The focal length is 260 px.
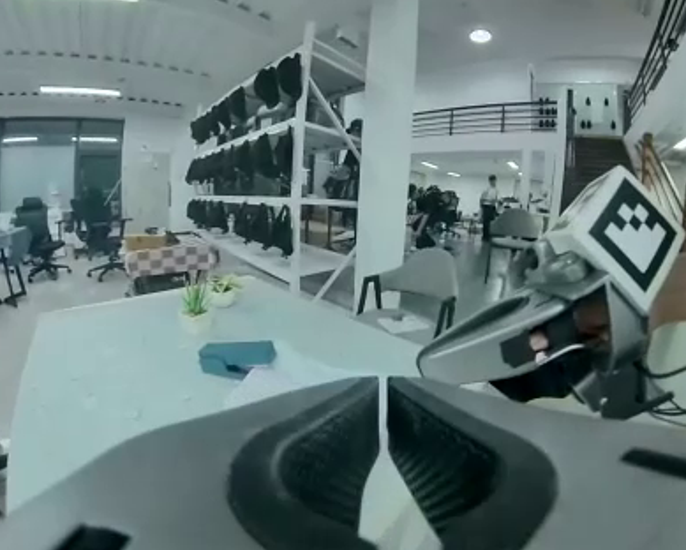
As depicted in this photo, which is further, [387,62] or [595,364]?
[387,62]

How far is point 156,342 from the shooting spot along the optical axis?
1.570 ft

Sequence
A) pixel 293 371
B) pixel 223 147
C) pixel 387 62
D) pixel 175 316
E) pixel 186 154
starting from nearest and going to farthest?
pixel 293 371
pixel 175 316
pixel 387 62
pixel 223 147
pixel 186 154

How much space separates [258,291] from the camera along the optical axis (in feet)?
2.585

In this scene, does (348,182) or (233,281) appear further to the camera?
(348,182)

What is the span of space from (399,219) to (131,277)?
190.7 centimetres

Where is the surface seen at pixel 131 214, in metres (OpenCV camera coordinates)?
(-3.965, -1.014, 4.279)

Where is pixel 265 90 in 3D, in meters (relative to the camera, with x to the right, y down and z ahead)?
(-0.484, -1.061, 1.330)

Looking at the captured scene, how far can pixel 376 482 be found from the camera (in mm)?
248

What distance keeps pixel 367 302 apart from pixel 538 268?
1.523m

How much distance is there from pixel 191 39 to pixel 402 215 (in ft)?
11.007

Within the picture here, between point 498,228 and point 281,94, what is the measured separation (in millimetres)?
2244

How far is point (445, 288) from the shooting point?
1323mm

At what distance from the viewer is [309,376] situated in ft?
1.400

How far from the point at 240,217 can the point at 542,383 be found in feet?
6.084

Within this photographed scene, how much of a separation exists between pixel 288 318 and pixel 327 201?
3.508 feet

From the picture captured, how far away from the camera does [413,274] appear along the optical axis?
148.4 centimetres

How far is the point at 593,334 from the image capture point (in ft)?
0.392

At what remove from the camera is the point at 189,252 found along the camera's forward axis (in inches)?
77.13

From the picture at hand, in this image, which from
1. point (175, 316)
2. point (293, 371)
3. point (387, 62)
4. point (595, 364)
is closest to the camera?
point (595, 364)

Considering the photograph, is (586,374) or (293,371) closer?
(586,374)

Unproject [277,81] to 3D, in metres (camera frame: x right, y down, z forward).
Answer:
(-0.378, -1.018, 1.202)

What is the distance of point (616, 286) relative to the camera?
0.338 feet
